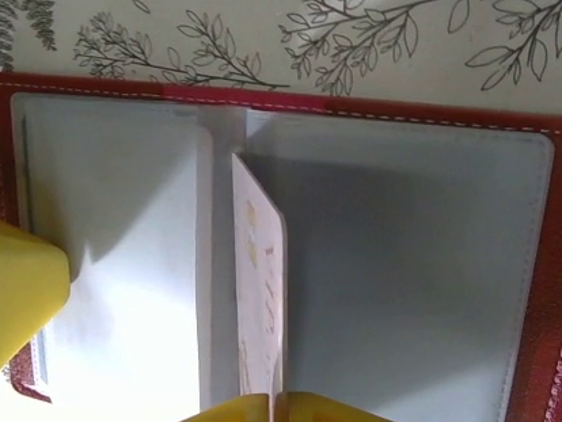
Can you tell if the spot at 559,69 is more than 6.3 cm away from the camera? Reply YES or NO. YES
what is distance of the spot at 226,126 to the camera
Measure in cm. Looks like 12.4 cm.
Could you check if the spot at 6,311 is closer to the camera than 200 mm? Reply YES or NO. YES
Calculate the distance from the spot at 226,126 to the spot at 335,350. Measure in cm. I'd say 5.9 cm.
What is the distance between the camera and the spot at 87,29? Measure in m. 0.135 m.
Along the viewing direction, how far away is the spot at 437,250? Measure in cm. Estimated at 11.4 cm.
